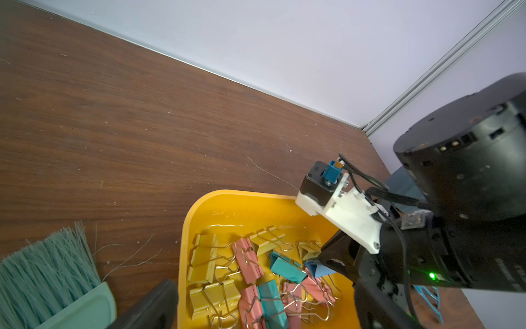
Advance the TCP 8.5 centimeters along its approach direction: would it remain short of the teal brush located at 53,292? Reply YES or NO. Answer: NO
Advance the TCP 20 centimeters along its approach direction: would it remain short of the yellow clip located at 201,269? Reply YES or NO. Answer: NO
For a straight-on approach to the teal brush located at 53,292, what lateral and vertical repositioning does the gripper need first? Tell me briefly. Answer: Approximately 18.6 centimeters to the left and 7.0 centimeters down.
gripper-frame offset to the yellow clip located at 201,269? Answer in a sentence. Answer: The hand-frame displacement from the fingertips to the yellow clip located at 201,269 is 7.1 centimeters to the left, 9.7 centimeters down and 8.4 centimeters forward.
